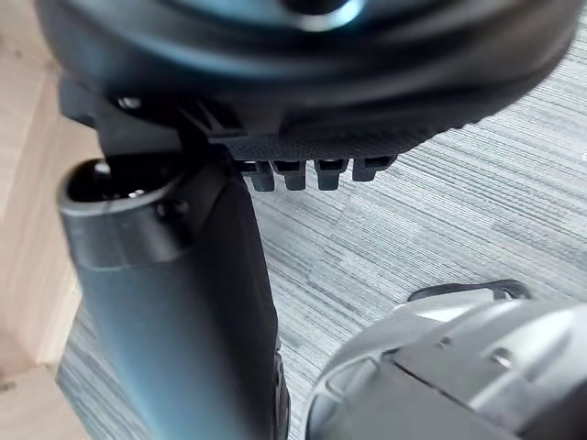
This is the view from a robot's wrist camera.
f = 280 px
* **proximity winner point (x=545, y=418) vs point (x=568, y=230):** Point (x=545, y=418)
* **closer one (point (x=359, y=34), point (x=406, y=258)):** Point (x=359, y=34)
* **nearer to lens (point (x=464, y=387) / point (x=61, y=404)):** Point (x=464, y=387)
